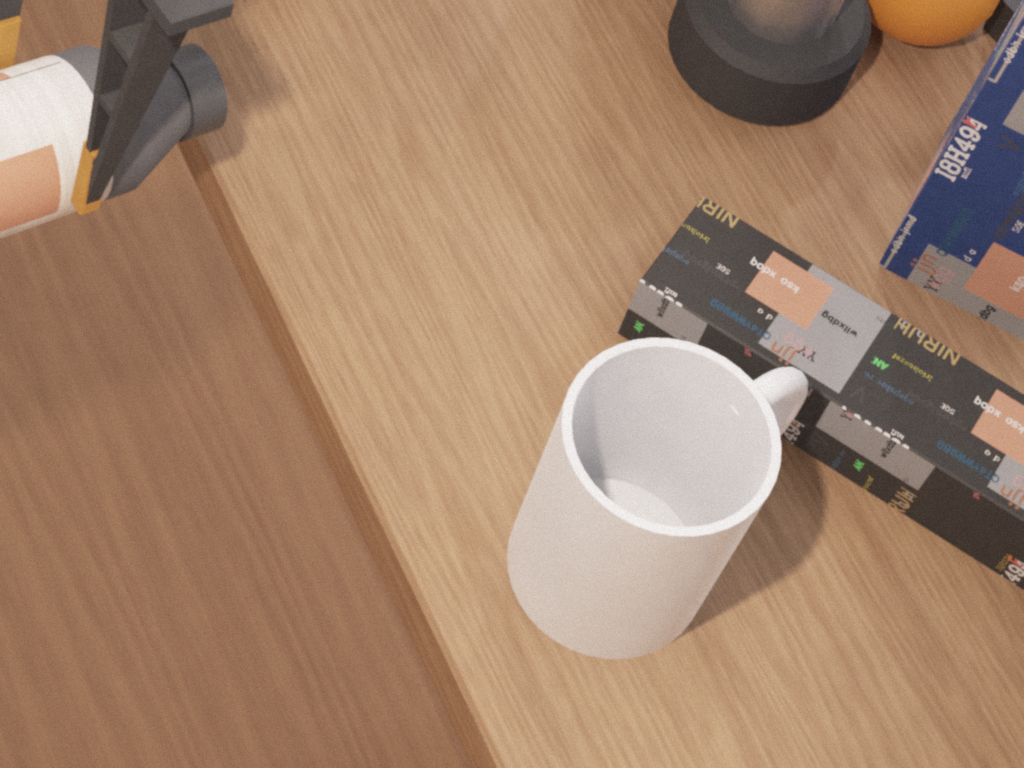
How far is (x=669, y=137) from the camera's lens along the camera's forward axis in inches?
34.34

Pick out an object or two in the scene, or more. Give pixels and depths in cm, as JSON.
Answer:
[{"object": "mug", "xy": [659, 467], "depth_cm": 77.1}]

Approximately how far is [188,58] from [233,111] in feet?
0.38

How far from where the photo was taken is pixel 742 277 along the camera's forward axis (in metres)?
0.80

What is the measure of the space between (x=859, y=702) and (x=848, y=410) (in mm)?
101

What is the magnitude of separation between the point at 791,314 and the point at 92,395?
90.1 cm

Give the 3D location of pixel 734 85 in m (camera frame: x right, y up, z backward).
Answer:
(0.086, 0.116, -0.863)

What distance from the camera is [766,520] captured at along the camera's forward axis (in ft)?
2.60

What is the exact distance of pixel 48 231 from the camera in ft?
5.45

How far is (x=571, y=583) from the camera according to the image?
2.364 ft

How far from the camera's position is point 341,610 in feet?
5.09

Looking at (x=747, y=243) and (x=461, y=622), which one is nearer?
(x=461, y=622)

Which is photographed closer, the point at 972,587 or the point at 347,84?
the point at 972,587

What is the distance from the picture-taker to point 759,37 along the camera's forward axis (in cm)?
86.0

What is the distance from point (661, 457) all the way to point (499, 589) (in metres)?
0.07

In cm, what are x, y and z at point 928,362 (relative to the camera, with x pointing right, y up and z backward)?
(14.9, 0.8, -79.4)

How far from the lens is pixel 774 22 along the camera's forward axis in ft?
2.79
